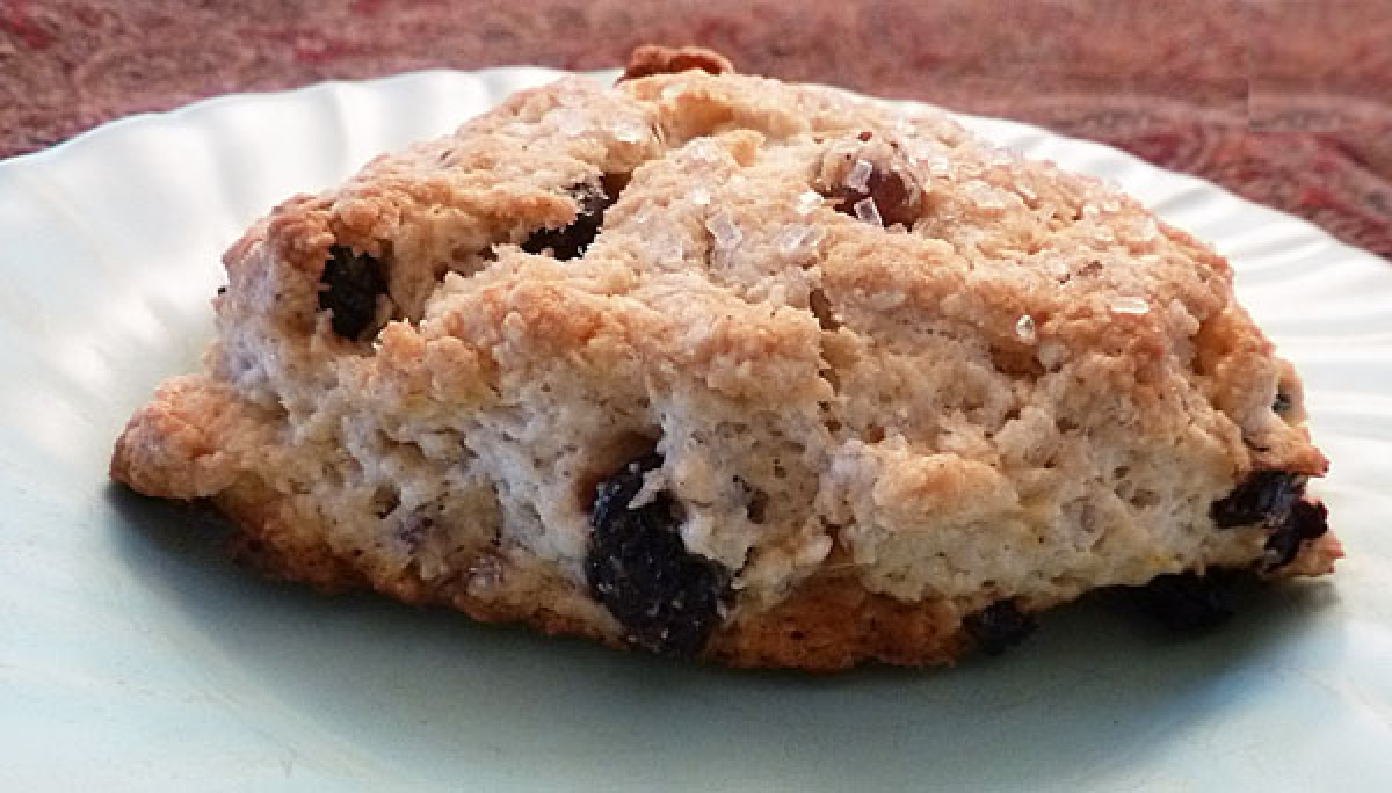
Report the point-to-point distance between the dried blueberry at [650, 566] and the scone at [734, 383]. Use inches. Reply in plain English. The straight-line distance between the dried blueberry at [650, 566] and the scone at [734, 383] is 0.6 inches.
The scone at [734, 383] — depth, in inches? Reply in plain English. Seen from the camera, the scone at [734, 383] lies at a depth of 7.1 inches.
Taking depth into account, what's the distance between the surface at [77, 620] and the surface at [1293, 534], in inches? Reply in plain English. The actual distance between the surface at [77, 620] and the surface at [1293, 534] is close to 3.9 inches.
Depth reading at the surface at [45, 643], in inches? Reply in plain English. The surface at [45, 643] has a depth from the camera of 6.9 inches.
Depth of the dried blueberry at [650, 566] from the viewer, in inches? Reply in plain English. The distance between the lens and the dried blueberry at [650, 566] is 7.2 inches.
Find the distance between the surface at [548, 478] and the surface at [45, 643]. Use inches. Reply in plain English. The surface at [548, 478] and the surface at [45, 643] are 1.6 inches apart.
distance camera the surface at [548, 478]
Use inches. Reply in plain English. In camera coordinates, the surface at [548, 478] has a depth of 7.3 inches.
